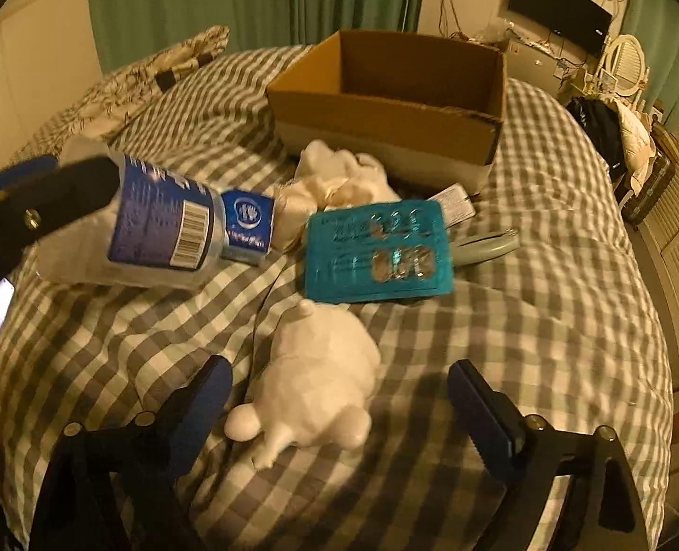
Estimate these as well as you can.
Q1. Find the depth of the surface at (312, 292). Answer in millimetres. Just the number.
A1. 189

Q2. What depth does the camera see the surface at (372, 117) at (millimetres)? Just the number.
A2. 213

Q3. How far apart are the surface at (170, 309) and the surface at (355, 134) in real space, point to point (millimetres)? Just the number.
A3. 203

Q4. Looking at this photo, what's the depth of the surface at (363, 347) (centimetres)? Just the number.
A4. 12.8

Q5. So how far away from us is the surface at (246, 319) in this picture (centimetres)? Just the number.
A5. 17.5

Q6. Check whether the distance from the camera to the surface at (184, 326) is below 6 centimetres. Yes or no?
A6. No

